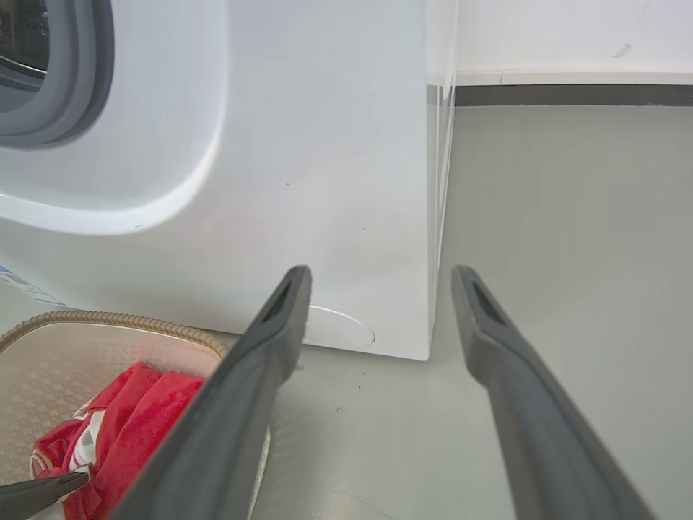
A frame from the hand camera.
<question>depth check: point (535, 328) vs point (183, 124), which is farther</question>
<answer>point (535, 328)</answer>
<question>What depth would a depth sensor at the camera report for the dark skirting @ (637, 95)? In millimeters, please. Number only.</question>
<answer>623</answer>
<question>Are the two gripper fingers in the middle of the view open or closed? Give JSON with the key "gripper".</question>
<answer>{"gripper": "open"}</answer>
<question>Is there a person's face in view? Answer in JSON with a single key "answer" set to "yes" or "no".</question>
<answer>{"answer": "no"}</answer>
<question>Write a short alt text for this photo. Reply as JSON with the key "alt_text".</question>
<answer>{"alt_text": "Grey gripper fingers in front of a white front-loading machine on a grey floor, with a basket holding red and white fabric at the lower left."}</answer>
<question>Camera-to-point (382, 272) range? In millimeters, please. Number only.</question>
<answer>271</answer>
